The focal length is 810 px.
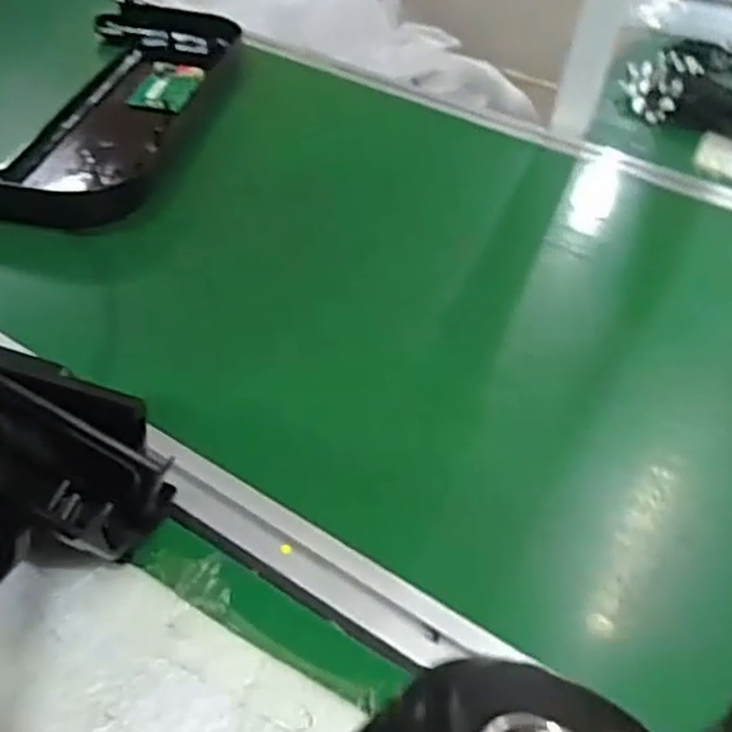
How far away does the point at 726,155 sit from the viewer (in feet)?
3.102

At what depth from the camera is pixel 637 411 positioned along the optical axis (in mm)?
726

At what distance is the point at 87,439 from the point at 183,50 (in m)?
0.781

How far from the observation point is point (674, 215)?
0.831 metres

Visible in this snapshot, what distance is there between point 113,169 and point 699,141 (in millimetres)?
674

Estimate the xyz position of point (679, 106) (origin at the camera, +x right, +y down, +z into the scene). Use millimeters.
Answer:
(385, -321, 1015)

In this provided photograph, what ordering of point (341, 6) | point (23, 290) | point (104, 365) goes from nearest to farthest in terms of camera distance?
1. point (104, 365)
2. point (23, 290)
3. point (341, 6)

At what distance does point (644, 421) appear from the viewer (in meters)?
0.731

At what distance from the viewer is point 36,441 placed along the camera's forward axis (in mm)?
452

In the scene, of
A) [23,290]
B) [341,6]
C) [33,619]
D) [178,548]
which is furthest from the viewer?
[341,6]

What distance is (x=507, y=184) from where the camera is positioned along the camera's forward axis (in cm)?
85.7

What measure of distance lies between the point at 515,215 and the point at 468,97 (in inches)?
30.92

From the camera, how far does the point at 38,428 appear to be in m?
0.448

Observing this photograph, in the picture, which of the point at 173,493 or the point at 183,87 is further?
the point at 183,87

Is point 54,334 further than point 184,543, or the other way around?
point 54,334

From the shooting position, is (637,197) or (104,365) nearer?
(104,365)

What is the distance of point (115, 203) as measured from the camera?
0.773m

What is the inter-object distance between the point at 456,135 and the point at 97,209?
0.397 m

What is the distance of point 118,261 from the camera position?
687 millimetres

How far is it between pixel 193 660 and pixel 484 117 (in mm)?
742

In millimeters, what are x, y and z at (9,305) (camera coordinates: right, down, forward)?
(-278, -47, 614)

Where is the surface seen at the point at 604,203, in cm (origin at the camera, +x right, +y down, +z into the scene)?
(24.6, -16.8, 84.8)

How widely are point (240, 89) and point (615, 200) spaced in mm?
443
